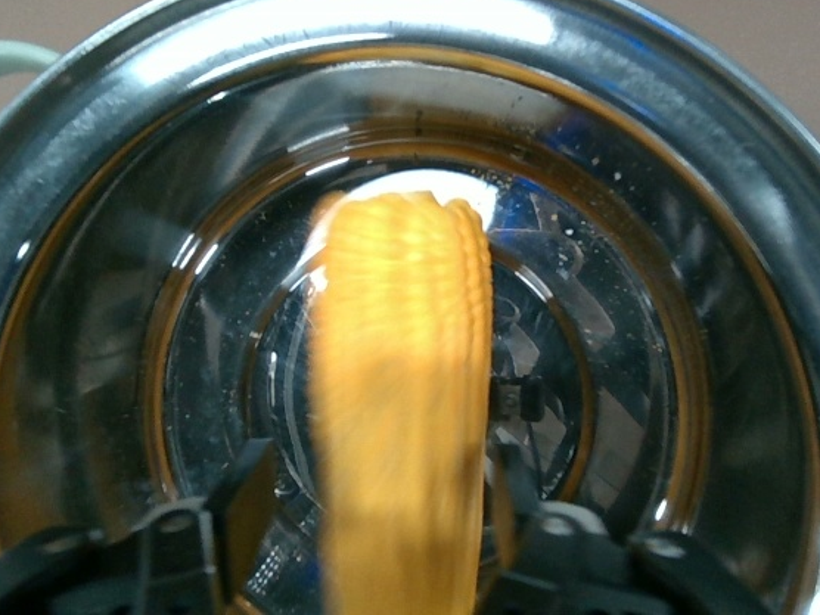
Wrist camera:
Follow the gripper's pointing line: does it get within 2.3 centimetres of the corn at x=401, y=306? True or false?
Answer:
false
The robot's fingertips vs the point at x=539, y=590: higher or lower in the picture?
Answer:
higher
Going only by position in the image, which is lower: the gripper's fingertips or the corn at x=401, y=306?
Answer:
the gripper's fingertips
